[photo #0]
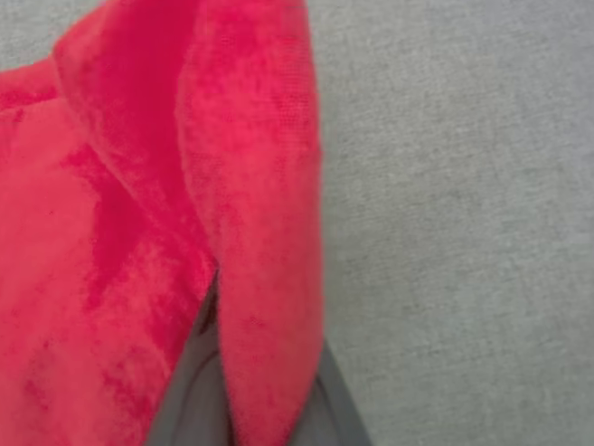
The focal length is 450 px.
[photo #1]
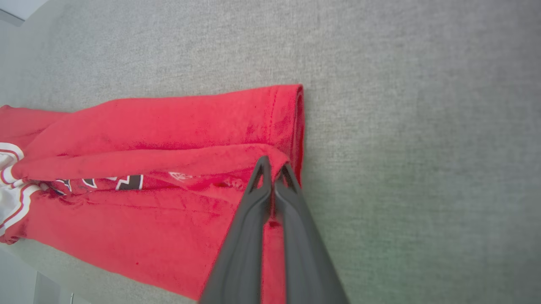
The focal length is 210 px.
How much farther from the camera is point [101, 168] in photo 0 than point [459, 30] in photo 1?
4.0 centimetres
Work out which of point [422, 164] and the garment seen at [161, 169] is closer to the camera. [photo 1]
point [422, 164]
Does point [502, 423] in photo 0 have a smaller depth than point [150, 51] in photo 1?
yes
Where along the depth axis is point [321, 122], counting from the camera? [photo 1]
12.3 centimetres
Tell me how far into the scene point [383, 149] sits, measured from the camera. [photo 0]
17.0 centimetres
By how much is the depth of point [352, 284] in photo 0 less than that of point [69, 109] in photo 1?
6.9 centimetres
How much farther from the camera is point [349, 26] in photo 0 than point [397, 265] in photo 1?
7.7 centimetres
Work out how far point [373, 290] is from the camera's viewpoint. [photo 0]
15.7 centimetres
